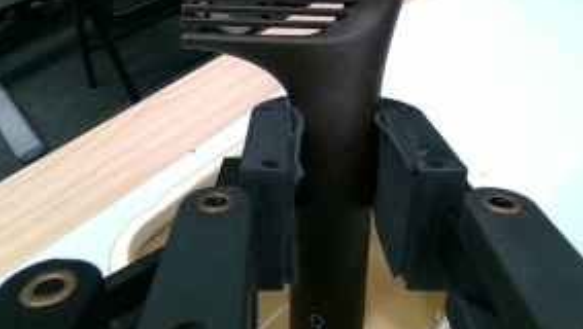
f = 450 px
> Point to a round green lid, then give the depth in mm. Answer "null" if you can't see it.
null
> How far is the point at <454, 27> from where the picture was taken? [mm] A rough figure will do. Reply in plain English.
The camera is separated from the point at <454, 27> by 369 millimeters.
